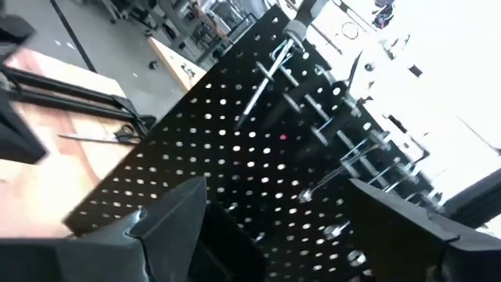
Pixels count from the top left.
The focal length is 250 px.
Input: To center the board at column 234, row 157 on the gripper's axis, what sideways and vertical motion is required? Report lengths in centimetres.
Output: left: 3.2 centimetres, then down: 7.1 centimetres
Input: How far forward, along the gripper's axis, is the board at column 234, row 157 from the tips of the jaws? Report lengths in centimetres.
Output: around 19.1 centimetres
